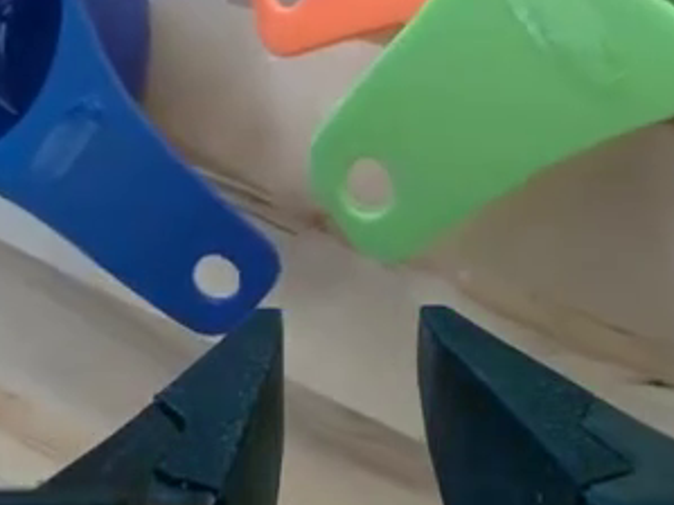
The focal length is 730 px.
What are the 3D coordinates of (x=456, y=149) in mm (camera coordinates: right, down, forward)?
(20, -18, 125)

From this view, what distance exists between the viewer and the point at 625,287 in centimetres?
16.7

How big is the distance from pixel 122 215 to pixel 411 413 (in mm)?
85

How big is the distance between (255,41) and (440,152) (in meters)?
0.085

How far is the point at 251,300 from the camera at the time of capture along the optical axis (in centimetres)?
16.5

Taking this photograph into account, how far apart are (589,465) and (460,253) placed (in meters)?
0.115

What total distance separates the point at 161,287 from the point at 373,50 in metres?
0.078

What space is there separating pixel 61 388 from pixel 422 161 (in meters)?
0.148

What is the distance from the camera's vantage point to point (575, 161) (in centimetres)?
16.8

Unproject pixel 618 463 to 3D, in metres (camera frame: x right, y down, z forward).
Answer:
(0.024, 0.018, 0.065)

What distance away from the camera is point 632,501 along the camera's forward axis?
5.9 cm

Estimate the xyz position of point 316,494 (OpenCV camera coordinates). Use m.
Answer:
(-0.006, 0.063, 0.195)

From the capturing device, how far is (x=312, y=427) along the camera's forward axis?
19.4 centimetres

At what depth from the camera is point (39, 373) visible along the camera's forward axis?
0.223 m

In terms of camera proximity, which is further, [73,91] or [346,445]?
[346,445]

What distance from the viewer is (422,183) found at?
0.428ft

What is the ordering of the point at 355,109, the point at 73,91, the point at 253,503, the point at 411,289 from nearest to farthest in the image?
the point at 253,503, the point at 355,109, the point at 73,91, the point at 411,289

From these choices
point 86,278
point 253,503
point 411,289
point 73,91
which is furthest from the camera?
point 86,278

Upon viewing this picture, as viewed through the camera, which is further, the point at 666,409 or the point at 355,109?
the point at 666,409

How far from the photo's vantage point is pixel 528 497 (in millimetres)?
72

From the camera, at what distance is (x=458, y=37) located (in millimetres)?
119

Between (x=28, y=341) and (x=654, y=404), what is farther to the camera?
(x=28, y=341)
